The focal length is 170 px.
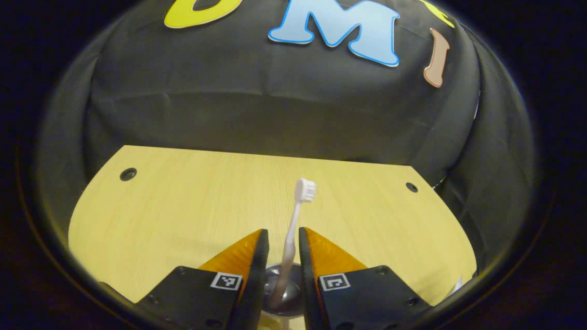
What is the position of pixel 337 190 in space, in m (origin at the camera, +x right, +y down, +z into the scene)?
(0.123, 0.080, 0.449)

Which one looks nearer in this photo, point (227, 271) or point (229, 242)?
point (227, 271)

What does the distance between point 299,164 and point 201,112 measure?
374mm

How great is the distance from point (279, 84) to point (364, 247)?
1.698 ft

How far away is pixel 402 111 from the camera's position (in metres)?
0.478

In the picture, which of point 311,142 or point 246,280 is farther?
point 311,142

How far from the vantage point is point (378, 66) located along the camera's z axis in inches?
14.98

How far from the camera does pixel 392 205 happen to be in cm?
42.4

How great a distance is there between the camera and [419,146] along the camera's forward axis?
578 mm

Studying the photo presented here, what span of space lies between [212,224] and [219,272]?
0.827 ft

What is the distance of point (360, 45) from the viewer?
0.341m

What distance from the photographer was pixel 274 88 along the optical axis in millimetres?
429

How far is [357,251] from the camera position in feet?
0.929

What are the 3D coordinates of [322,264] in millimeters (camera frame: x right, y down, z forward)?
(20, 73, 89)

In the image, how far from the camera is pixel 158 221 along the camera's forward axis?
0.239m

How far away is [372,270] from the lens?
68 mm

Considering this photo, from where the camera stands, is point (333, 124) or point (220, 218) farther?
point (333, 124)

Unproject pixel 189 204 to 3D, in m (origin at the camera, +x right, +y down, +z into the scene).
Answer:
(-0.227, 0.102, 0.305)

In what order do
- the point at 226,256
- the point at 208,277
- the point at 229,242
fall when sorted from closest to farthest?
the point at 208,277 → the point at 226,256 → the point at 229,242

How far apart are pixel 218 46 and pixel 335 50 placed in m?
0.345

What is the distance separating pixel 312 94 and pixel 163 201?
1.680 ft

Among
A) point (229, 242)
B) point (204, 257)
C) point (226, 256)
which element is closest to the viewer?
point (226, 256)

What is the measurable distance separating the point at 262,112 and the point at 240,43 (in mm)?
257
